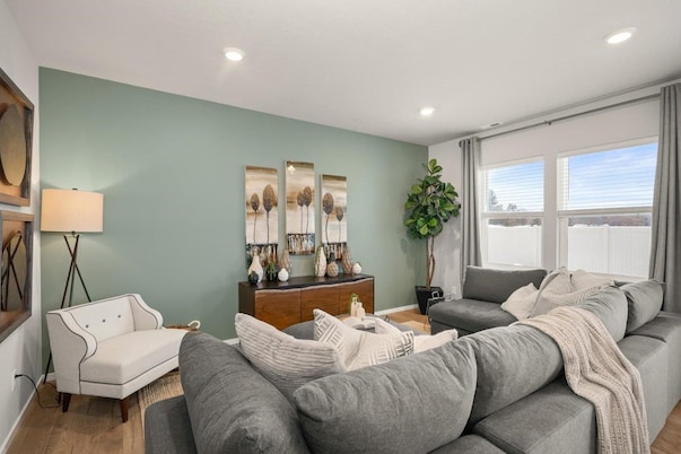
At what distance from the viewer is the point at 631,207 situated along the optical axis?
3344 mm

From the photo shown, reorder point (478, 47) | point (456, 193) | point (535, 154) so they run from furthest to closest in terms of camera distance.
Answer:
point (456, 193) > point (535, 154) > point (478, 47)

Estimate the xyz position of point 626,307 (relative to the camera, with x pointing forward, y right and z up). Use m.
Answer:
(2.00, 1.70, -0.48)

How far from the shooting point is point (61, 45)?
2470 millimetres

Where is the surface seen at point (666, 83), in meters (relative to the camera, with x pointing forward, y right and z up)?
(3.09, 3.00, 1.33)

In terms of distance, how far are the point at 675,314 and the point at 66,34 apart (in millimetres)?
4900

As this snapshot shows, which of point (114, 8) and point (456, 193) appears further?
point (456, 193)

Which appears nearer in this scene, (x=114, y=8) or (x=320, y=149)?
(x=114, y=8)

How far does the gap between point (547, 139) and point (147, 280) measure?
463 centimetres

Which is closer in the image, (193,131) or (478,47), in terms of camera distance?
(478,47)

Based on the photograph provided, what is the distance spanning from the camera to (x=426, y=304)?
487 centimetres

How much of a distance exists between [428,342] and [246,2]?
6.96 ft

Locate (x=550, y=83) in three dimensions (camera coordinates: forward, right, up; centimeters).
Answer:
(311, 194, 133)

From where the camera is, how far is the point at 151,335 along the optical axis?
104 inches

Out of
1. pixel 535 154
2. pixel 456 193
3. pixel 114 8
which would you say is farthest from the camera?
pixel 456 193

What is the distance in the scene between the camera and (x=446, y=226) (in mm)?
5234

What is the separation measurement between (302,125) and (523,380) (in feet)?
12.1

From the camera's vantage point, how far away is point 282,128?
160 inches

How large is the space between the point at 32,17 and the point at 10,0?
0.51 ft

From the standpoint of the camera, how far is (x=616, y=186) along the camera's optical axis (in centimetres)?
348

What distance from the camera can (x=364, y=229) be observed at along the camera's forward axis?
15.7ft

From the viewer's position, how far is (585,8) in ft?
6.72

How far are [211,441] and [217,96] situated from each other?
334cm
